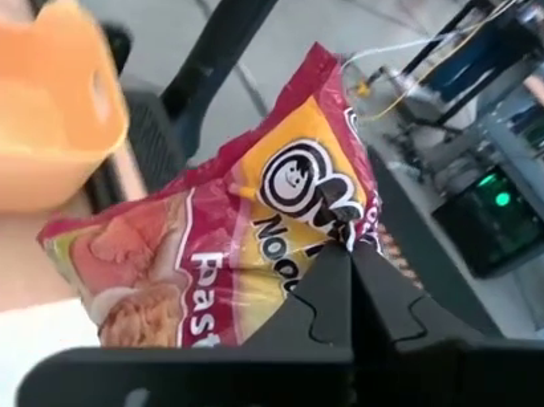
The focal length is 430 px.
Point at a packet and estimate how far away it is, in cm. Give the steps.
Location: (185, 264)
Opposite edges: (91, 318), (358, 140)
Apparent size = √((358 - 91)² + (318 - 140)²) = 321 px
Real size ≈ 9.5 cm
Depth = focal length · real size / apparent size = 430 · 9.5 / 321 = 12.7 cm
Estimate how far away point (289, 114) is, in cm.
12.0
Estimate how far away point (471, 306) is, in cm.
210.1
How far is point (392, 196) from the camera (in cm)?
228.6
